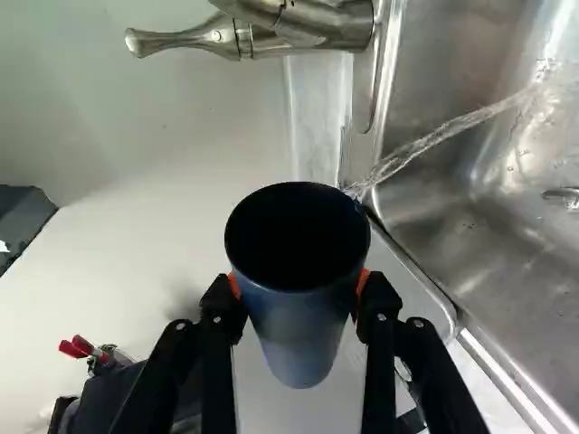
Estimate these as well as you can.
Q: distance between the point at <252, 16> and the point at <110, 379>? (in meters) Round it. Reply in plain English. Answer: Taking depth into account, the point at <252, 16> and the point at <110, 379> are 0.66 m apart.
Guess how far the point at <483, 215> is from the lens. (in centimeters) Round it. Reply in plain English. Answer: The distance from the camera to the point at <483, 215> is 35 cm.
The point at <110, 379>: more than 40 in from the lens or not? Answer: no
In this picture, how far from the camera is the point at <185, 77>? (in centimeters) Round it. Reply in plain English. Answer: The point at <185, 77> has a depth from the camera of 32 cm.
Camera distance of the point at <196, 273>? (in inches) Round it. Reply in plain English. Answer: Relative to the camera, the point at <196, 273> sits at a depth of 22 in.
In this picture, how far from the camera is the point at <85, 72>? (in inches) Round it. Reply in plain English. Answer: The range from the camera to the point at <85, 72> is 11 in.
